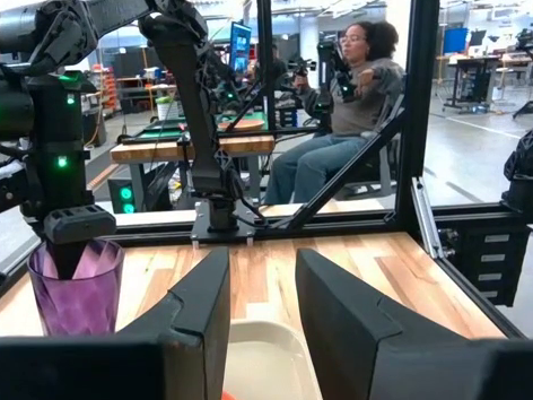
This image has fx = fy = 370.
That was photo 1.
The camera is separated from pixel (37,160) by 0.308 m.
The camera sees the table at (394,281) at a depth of 0.582 m.
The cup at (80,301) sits 0.340 m from the camera.
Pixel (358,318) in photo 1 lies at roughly 0.066 m from the camera.
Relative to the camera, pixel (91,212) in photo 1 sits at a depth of 0.339 m.
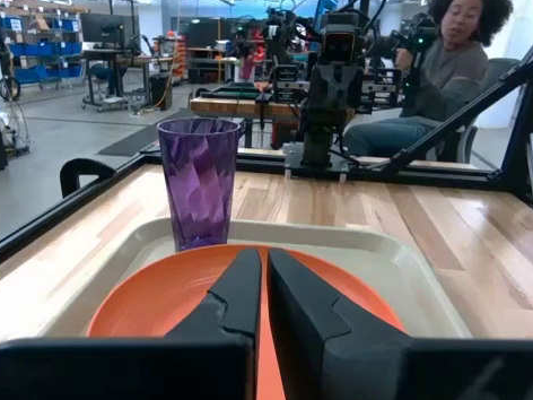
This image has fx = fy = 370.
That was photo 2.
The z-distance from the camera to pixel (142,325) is 0.302 m.
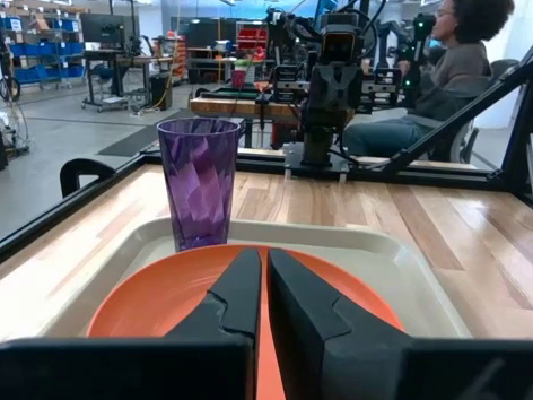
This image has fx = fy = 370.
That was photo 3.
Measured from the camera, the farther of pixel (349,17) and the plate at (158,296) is pixel (349,17).
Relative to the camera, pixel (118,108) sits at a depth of 5.249 m.
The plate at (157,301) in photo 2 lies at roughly 0.323 m from the camera.
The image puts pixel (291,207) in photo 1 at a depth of 0.850 m.
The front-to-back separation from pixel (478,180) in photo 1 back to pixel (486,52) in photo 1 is 1.874 m.
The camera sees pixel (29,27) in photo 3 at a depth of 4.647 m.
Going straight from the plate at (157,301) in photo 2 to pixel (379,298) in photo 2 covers 0.199 m.
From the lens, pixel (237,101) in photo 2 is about 1.735 m away.
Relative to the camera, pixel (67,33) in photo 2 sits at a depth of 5.047 m.
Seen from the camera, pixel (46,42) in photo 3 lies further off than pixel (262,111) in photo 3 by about 3.288 m.
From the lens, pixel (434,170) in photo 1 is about 3.451 m away.
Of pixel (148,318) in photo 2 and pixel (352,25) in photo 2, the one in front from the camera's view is pixel (148,318) in photo 2.
